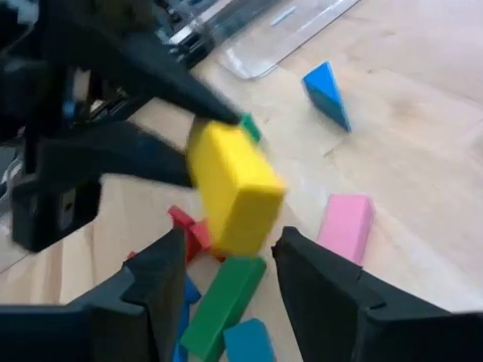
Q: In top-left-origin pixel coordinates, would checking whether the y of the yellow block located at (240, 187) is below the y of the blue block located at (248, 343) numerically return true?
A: yes
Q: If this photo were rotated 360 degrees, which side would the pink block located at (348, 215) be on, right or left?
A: right
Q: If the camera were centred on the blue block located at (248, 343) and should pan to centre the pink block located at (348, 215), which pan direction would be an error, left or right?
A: left
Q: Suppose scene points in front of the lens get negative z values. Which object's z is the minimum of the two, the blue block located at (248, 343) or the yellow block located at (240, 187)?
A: the blue block
